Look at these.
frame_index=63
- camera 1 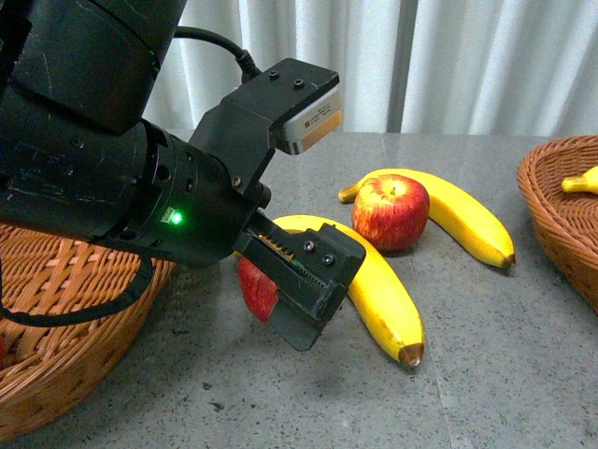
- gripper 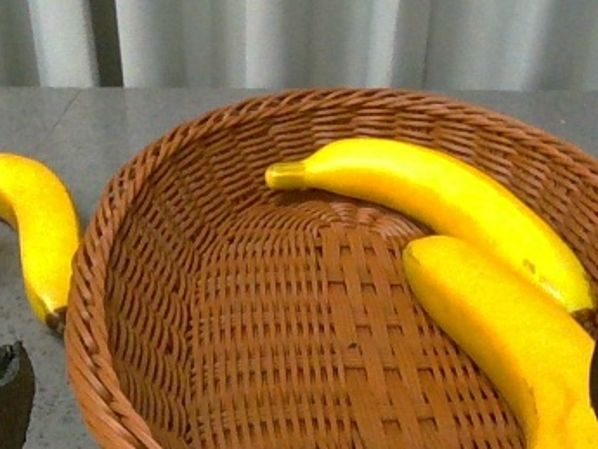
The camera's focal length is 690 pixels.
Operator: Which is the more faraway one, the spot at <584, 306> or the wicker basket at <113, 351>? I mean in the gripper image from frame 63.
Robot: spot at <584, 306>
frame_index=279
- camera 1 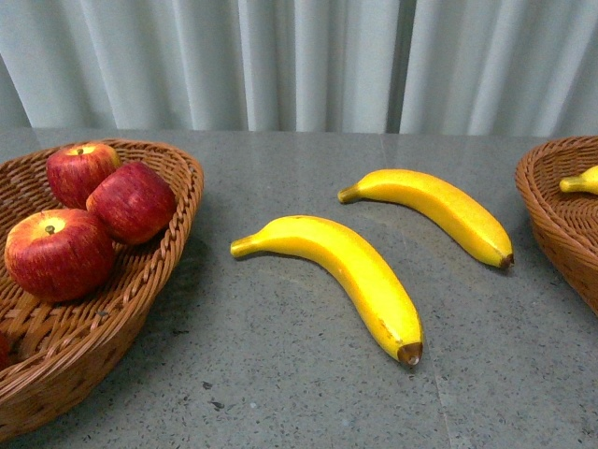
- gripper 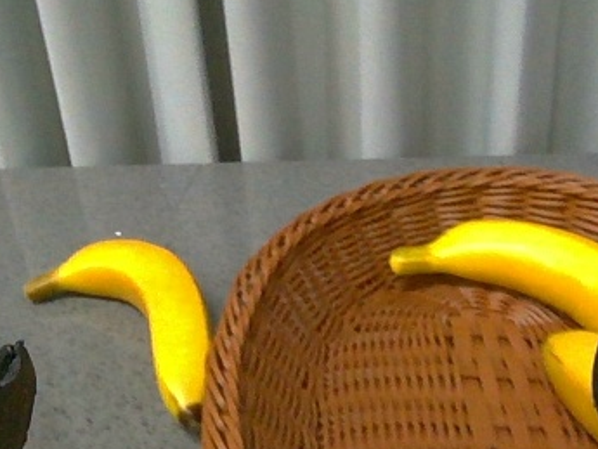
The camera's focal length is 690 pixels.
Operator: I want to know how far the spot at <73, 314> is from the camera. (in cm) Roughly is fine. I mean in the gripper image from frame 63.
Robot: 25
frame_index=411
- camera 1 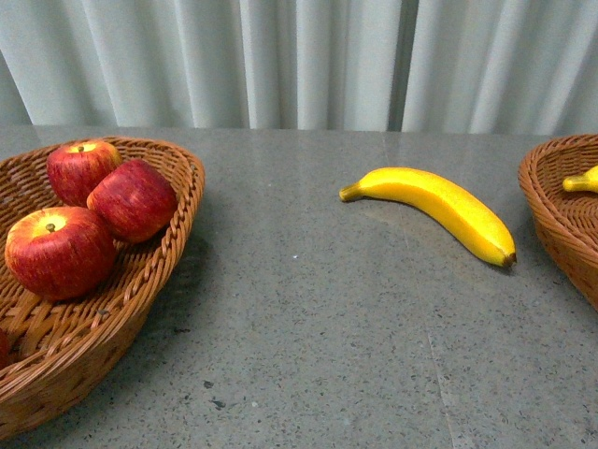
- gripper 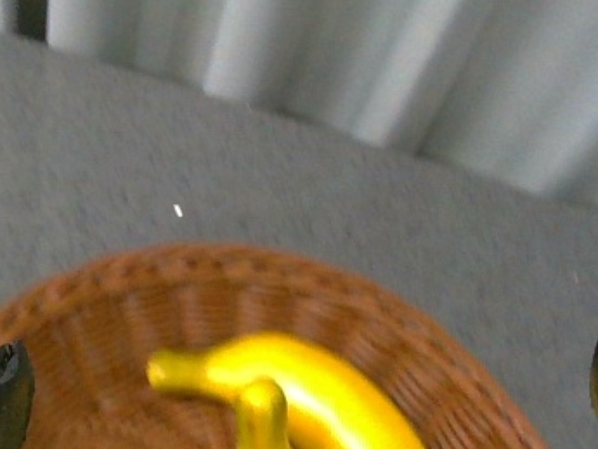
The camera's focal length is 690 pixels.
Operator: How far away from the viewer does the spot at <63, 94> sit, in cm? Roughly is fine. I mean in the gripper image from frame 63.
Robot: 61
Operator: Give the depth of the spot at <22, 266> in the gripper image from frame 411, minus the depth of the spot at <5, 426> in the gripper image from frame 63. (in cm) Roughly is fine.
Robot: 25
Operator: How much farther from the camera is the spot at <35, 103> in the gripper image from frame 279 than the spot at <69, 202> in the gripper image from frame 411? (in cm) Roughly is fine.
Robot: 29
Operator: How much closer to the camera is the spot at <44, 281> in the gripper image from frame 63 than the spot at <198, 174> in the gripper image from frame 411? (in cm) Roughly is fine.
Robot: 9
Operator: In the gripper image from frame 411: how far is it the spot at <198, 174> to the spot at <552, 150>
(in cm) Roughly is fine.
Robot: 26
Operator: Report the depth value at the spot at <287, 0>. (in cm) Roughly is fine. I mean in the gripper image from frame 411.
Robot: 44
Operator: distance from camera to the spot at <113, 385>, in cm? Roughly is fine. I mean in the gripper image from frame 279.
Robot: 38
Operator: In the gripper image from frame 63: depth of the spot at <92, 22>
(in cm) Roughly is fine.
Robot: 61
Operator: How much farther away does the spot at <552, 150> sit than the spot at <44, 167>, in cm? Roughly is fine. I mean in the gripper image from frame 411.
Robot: 13
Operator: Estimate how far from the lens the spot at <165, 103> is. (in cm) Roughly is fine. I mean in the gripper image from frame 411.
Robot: 45
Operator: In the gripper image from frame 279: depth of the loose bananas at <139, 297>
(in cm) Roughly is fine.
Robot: 41
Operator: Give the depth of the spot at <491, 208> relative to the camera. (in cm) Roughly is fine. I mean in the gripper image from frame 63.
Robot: 36
